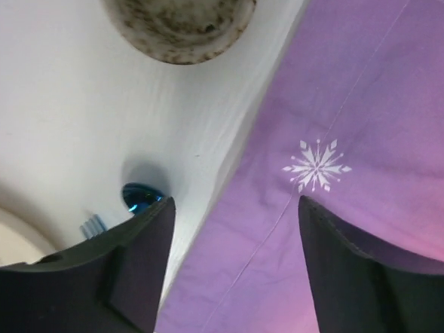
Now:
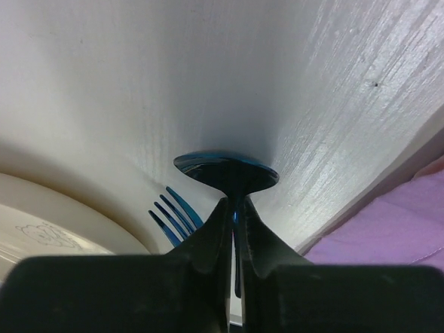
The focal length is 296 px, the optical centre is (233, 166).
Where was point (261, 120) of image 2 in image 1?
[148, 168]
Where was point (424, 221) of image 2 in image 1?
[236, 231]
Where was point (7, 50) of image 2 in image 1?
[30, 125]
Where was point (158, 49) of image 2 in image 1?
[104, 131]
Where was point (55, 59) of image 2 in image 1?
[54, 131]
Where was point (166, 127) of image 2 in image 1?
[102, 169]
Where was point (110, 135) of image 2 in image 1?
[69, 173]
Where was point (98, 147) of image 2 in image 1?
[59, 181]
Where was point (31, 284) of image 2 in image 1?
on the gripper
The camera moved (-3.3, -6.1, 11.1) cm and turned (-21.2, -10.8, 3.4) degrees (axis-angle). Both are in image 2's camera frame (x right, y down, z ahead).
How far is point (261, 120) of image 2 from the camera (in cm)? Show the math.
In image 1: (148, 168)
Lens distortion: small
With the camera's turn undone = (148, 168) rotated by (21.2, 10.8, -3.4) degrees = (200, 59)
Shift in x = 200 − 261 = -61 px
Pixels from centre = 200 − 233 = -33 px
Depth = (focal length × move right − pixels from centre × move ahead) ÷ shift = (296 × (-3.3) − (-33) × 11.1) ÷ (-61) = (-976.8 − (-366.3)) ÷ (-61) = -610.5 ÷ (-61) = 10.0 cm
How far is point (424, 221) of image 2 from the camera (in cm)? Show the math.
In image 1: (236, 231)
Lens distortion: small
With the camera's turn undone = (236, 231) rotated by (21.2, 10.8, -3.4) degrees = (293, 118)
Shift in x = 293 − 424 = -131 px
Pixels from centre = 293 − 233 = 60 px
Depth = (focal length × move right − pixels from centre × move ahead) ÷ shift = (296 × (-3.3) − 60 × 11.1) ÷ (-131) = (-976.8 − 666) ÷ (-131) = -1642.8 ÷ (-131) = 12.5 cm
